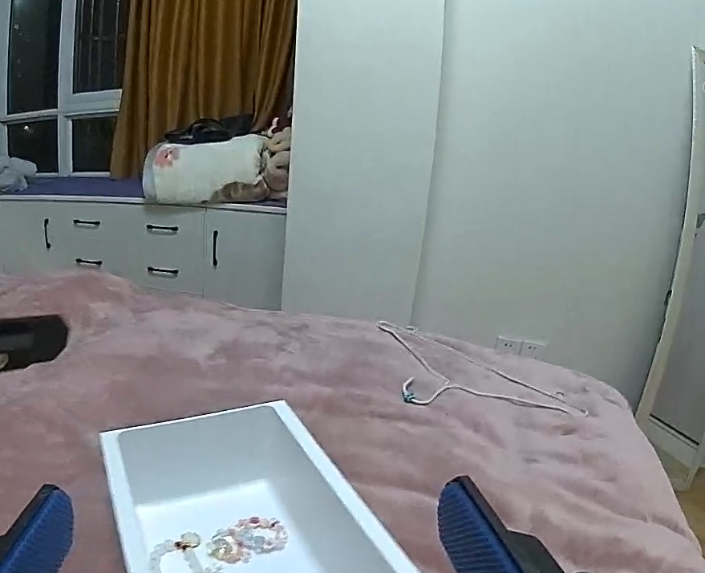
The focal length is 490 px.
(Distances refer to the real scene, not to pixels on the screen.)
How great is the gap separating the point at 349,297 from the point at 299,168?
390 mm

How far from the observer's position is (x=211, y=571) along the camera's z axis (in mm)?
371

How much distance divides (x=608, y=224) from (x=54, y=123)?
8.878ft

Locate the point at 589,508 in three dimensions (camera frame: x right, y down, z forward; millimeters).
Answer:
(283, 236, 477)

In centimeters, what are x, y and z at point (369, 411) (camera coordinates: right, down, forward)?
(2.4, 15.9, 62.2)

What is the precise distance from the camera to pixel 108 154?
2352 mm

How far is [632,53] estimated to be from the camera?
1.173 meters

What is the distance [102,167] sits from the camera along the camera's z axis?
2372mm

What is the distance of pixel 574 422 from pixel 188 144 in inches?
61.71

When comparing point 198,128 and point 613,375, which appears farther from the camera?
point 198,128

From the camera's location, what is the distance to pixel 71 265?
1.841 m

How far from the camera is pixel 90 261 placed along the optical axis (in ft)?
6.013

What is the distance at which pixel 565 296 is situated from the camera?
140.1cm

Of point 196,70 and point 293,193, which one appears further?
point 196,70

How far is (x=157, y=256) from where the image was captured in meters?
1.795

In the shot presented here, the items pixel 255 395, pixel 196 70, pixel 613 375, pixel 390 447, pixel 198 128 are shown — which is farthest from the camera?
pixel 196 70

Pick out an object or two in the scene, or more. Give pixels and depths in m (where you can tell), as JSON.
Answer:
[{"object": "white tray", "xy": [329, 530], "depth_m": 0.378}, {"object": "multicoloured bead bracelet", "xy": [254, 533]}, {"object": "blue pendant", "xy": [407, 396], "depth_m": 0.655}, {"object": "pink bedspread", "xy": [539, 497], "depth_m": 0.502}]

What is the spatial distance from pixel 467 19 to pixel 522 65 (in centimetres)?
19.1
